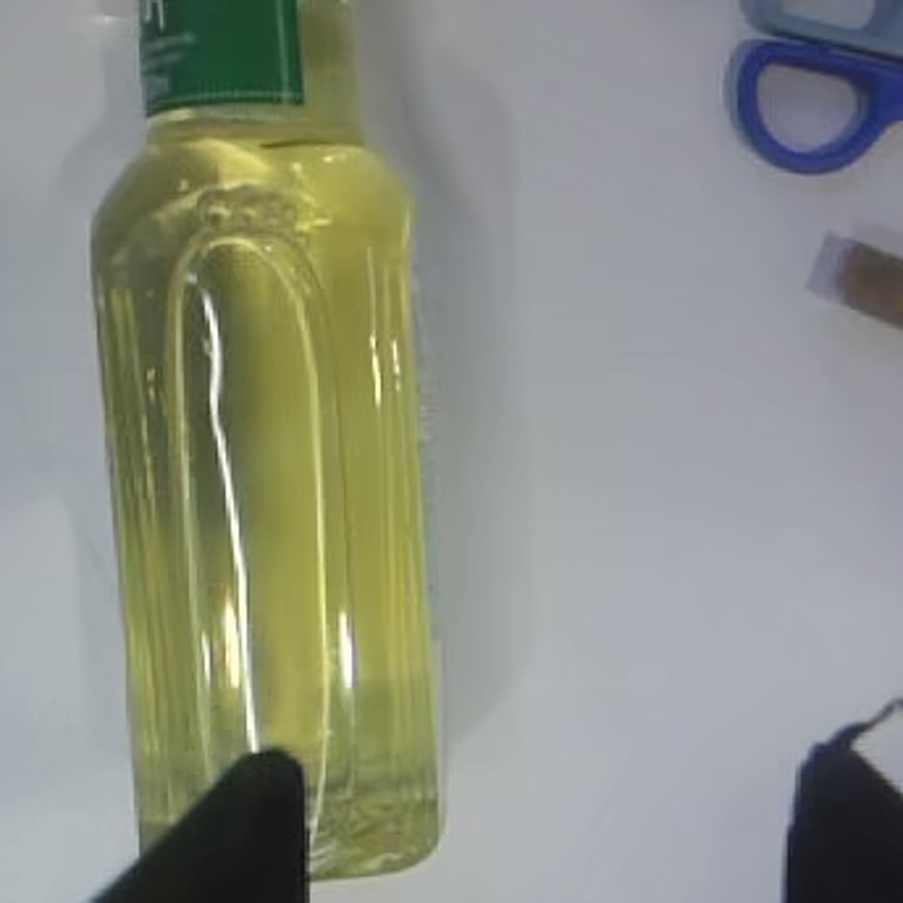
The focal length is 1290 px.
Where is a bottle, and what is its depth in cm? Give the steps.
Pixel: (253, 237)
Opposite edges: (106, 401), (415, 384)
Size in pixels = √((415 - 106)² + (401 - 384)²) = 309 px
Real size ≈ 5.8 cm
Distance = focal length × real size / size in pixels = 1290 × 5.8 / 309 = 24.2 cm
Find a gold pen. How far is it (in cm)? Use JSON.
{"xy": [888, 290], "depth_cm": 29.1}
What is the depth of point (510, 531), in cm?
30.2
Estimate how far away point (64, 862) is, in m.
0.304
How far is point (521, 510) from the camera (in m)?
0.302
